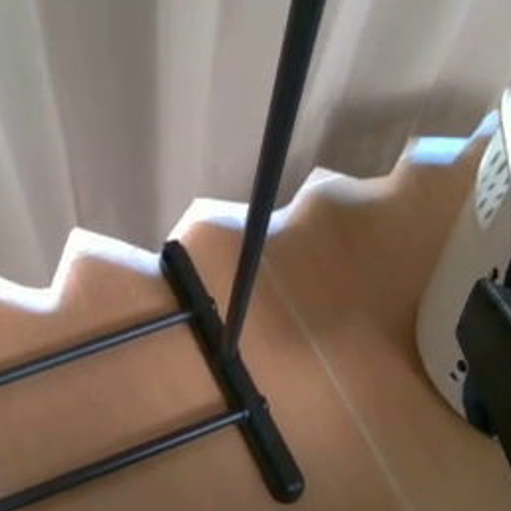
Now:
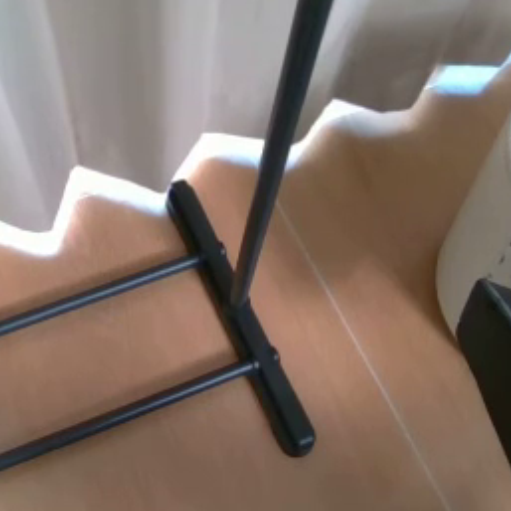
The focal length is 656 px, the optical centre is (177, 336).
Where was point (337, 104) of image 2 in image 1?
[319, 171]
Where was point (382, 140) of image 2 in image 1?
[362, 205]
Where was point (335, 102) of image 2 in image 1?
[317, 170]
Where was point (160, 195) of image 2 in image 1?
[154, 255]
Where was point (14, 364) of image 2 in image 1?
[11, 414]
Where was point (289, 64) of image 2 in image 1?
[270, 129]
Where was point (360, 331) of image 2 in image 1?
[346, 381]
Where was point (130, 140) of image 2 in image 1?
[126, 201]
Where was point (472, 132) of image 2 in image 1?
[445, 198]
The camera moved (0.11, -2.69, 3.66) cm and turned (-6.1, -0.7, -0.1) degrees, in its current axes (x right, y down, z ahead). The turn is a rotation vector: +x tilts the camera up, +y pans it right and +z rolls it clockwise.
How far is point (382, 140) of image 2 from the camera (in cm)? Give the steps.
Match in image 1: (362, 205)
Lens distortion: small
Corrected for the turn = (362, 205) rotated by (6.1, 0.7, 0.1) degrees = (376, 130)
Disparity in y = 130 - 140 = -10 px
Pixels from centre = 130 - 336 = -206 px
Depth = (focal length * move down - pixels from centre * move ahead) / disparity = (656 * (-2.69) - (-206) * 3.66) / (-10) = (-1764.64 - (-753.96)) / (-10) = -1010.68 / (-10) = 101.1 cm
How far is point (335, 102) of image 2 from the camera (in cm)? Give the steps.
Match in image 1: (317, 170)
Lens distortion: small
Corrected for the turn = (317, 170) rotated by (6.1, 0.7, 0.1) degrees = (331, 93)
Disparity in y = 93 - 102 = -9 px, too small to triangulate
Depth by eye: about 104.4 cm
